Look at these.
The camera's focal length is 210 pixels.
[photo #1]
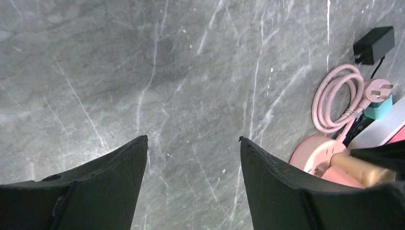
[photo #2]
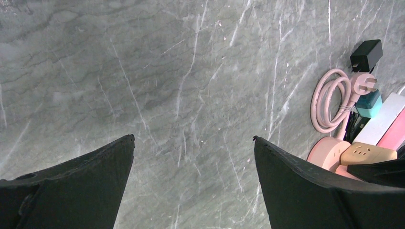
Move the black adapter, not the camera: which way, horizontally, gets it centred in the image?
Left
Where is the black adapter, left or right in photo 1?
Right
